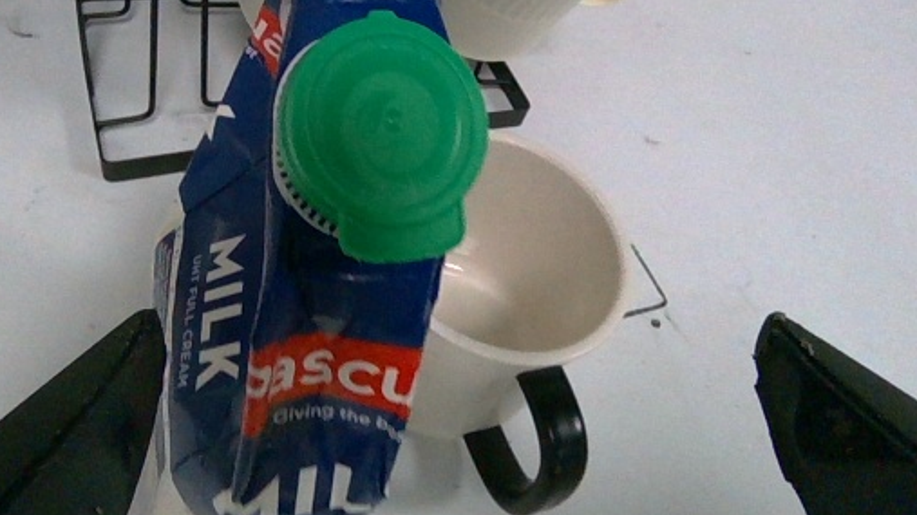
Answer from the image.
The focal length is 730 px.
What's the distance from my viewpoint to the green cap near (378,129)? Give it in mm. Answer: 95 mm
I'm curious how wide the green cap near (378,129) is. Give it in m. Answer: 0.029 m
